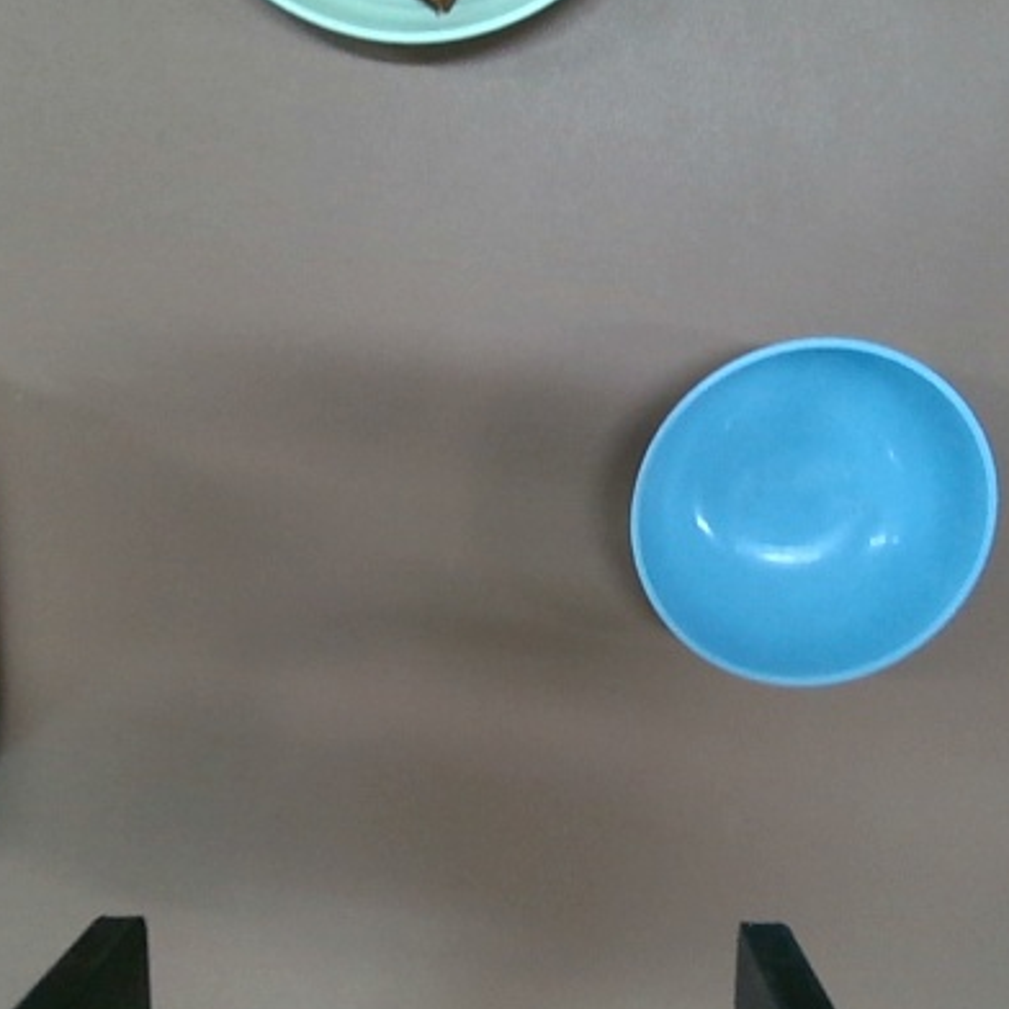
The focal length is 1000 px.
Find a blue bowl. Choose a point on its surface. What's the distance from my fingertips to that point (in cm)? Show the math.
Where the fingertips would meet: at (447, 944), depth ≈ 16.4 cm
Blue bowl: at (819, 490), depth ≈ 41.3 cm
Ahead = object depth − fingertip depth = 41.3 − 16.4 = 24.9 cm
Right of the fingertips ≈ 13.9 cm
Down from the fingertips ≈ -9.4 cm
Straight-line distance = √(ahead² + right² + down²) = √(24.9² + 13.9² + (-9.4)²) = 30.0 cm
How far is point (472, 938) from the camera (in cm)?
51.5
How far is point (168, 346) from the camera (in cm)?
42.0
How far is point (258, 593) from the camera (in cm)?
45.6
